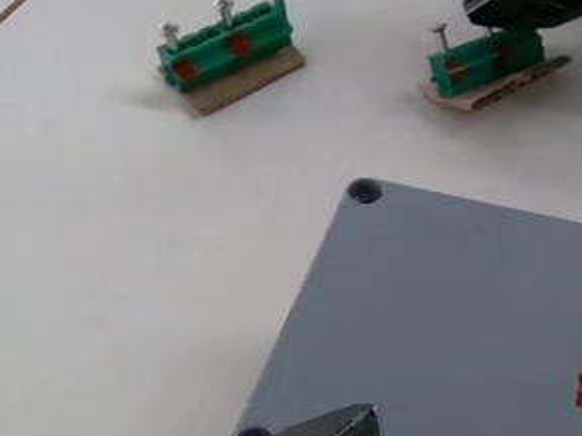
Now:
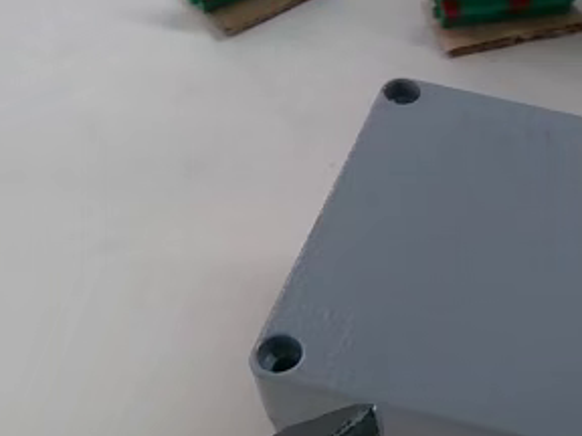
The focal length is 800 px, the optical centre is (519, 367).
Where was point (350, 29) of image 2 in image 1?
[319, 106]
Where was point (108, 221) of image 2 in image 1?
[92, 298]
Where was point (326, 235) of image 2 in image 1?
[296, 332]
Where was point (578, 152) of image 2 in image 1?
[525, 246]
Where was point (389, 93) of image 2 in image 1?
[353, 193]
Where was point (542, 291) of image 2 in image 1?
[491, 381]
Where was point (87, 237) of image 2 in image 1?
[73, 314]
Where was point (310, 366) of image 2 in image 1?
out of view
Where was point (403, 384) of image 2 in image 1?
out of view
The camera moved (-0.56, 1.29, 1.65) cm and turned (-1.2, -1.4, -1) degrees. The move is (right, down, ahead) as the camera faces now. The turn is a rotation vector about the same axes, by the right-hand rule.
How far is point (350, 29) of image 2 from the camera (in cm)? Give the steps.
Match in image 1: (319, 106)
Lens distortion: small
Without the rotation = (319, 106) rotated by (1.2, 1.4, 1) degrees = (343, 86)
Parallax in y = 86 − 29 = 57 px
Pixels from centre = 86 − 367 = -281 px
Depth = (focal length × move down − pixels from centre × move ahead) / parallax = (800 × 1.29 − (-281) × 1.65) / 57 = (1032 − (-463.65)) / 57 = 1495.65 / 57 = 26.2 cm
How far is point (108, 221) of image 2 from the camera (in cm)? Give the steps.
Match in image 1: (92, 298)
Lens distortion: small
Without the rotation = (92, 298) rotated by (1.2, 1.4, 1) degrees = (117, 275)
Parallax in y = 275 − 221 = 54 px
Pixels from centre = 275 − 367 = -92 px
Depth = (focal length × move down − pixels from centre × move ahead) / parallax = (800 × 1.29 − (-92) × 1.65) / 54 = (1032 − (-151.8)) / 54 = 1183.8 / 54 = 21.9 cm
